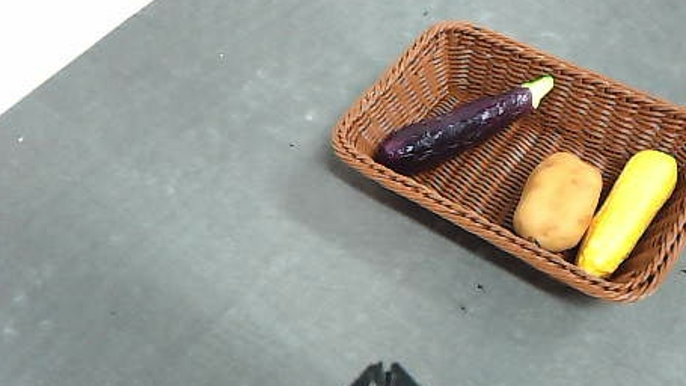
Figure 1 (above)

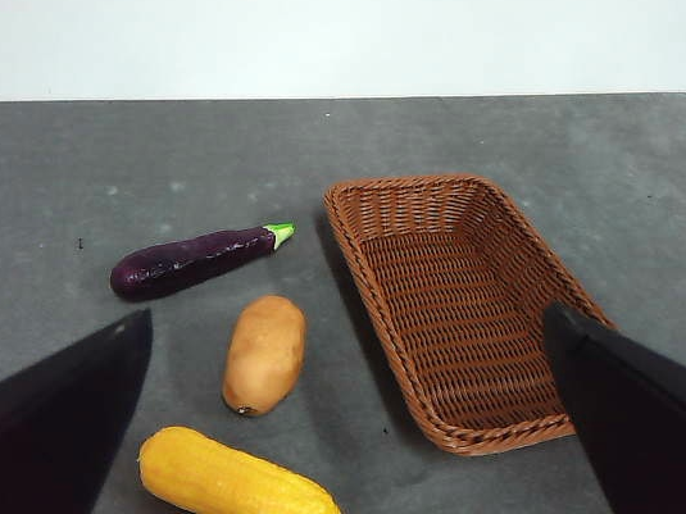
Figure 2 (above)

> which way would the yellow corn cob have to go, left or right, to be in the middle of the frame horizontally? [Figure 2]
right
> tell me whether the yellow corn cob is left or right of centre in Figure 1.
right
